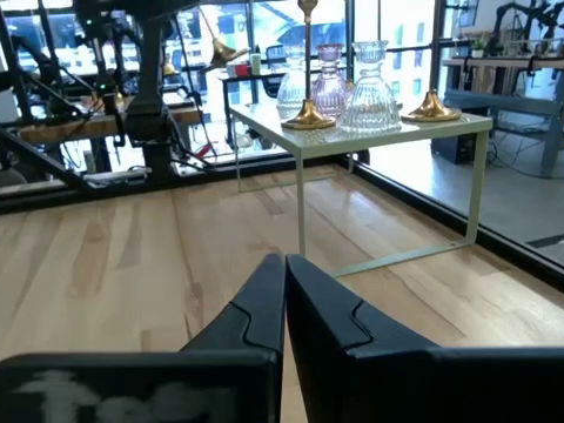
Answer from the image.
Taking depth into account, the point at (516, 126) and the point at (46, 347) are 13.2 ft apart.
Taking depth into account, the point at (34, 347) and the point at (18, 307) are 0.3 ft apart.
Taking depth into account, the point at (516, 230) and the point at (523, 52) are 4.9 ft apart.
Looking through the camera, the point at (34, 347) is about 1.1 ft away.
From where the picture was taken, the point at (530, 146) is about 11.1 ft away.
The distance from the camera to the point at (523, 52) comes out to 9.5 ft.
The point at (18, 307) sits 1.3 ft from the camera.
